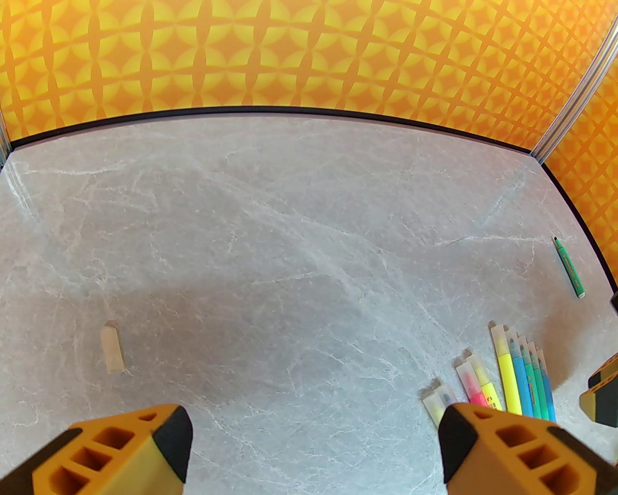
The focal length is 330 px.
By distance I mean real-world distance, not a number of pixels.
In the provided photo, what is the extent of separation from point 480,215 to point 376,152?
178mm

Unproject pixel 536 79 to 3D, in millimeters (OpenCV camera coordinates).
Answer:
(499, -393, 471)

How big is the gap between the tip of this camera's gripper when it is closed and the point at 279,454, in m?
0.156

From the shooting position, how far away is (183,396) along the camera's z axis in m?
0.218

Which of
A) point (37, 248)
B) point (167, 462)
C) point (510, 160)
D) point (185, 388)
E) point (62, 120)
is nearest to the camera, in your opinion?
point (167, 462)

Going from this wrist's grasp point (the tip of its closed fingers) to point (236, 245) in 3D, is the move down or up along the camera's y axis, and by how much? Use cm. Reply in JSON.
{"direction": "up", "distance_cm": 5.9}

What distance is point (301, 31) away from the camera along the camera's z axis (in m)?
0.357

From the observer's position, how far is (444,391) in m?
0.256

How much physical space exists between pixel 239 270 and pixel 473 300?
0.257 m

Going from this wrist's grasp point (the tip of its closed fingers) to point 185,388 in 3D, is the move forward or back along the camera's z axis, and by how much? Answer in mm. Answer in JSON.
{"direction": "forward", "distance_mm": 130}

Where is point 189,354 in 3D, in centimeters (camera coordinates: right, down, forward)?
(-9.3, 7.4, 23.8)

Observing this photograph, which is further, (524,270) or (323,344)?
(524,270)

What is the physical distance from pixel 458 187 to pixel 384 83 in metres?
0.206

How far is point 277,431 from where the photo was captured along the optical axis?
0.221 m

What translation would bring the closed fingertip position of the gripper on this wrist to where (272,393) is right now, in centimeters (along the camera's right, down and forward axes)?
(-2.2, 5.8, 14.5)

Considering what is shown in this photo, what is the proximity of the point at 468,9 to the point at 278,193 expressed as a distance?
17.33 inches

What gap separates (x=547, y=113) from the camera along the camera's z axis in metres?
0.565

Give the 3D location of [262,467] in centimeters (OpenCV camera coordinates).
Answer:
(-3.3, 15.4, 20.2)

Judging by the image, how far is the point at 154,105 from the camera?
0.391 metres

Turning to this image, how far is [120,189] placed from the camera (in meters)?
0.307

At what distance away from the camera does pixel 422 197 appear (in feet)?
1.331

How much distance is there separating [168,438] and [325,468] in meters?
0.187

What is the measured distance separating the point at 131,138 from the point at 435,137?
0.489 m

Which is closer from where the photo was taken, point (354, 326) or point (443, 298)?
point (354, 326)

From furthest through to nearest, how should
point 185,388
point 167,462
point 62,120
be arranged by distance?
point 62,120 → point 185,388 → point 167,462

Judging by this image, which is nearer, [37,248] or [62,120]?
[37,248]

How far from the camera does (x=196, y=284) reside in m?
0.272
